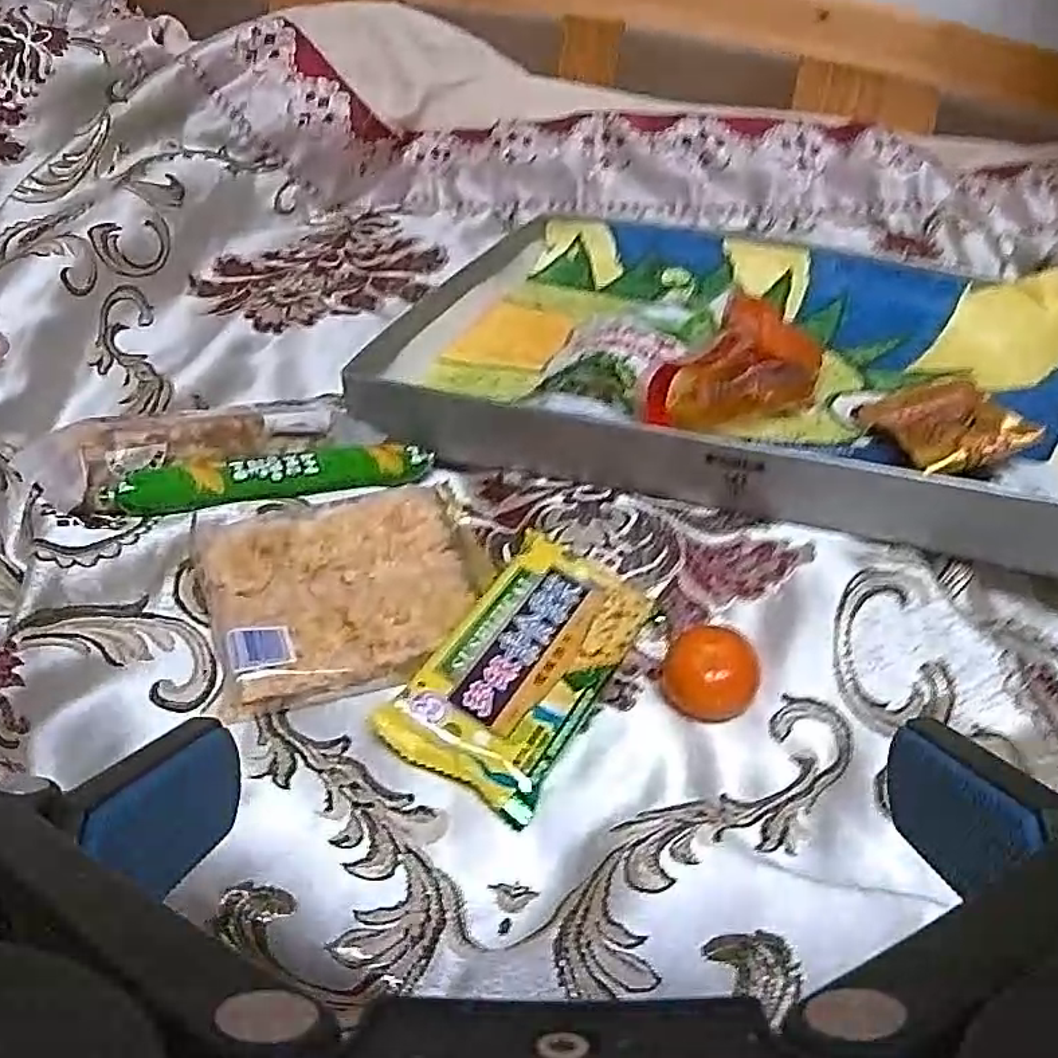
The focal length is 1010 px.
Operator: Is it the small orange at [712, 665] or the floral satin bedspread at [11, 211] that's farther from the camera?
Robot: The floral satin bedspread, by depth.
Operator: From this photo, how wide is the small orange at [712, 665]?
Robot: The small orange at [712, 665]: about 1.3 in.
